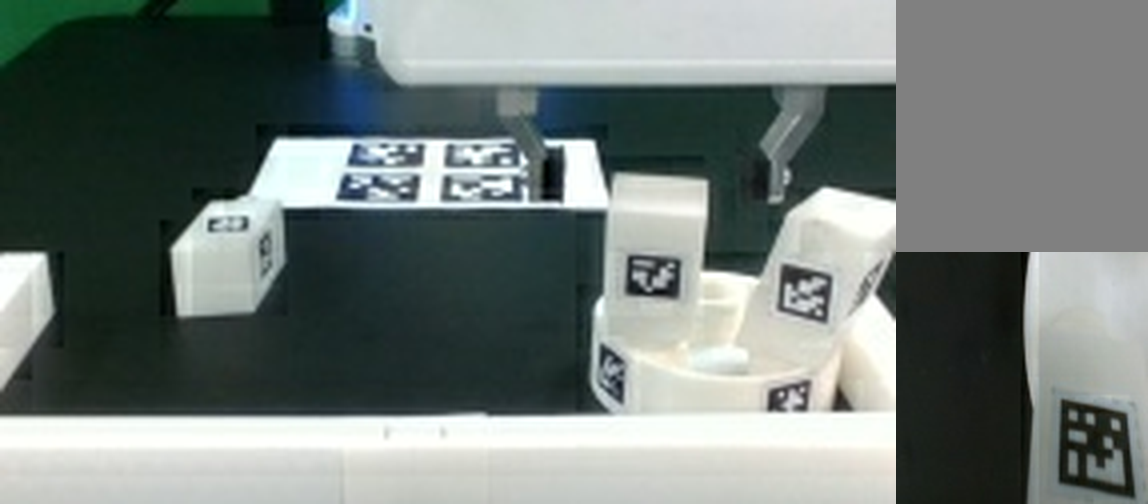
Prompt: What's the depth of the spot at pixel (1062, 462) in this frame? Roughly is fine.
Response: About 95 mm.

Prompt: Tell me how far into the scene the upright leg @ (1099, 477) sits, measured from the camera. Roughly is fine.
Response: About 93 mm.

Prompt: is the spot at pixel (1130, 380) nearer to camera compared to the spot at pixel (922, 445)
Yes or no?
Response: Yes.

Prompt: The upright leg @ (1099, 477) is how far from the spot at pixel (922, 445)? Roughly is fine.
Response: About 112 mm.

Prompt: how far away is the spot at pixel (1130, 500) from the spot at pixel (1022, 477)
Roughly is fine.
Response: About 95 mm.

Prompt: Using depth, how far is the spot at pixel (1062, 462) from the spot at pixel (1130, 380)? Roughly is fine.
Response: About 33 mm.

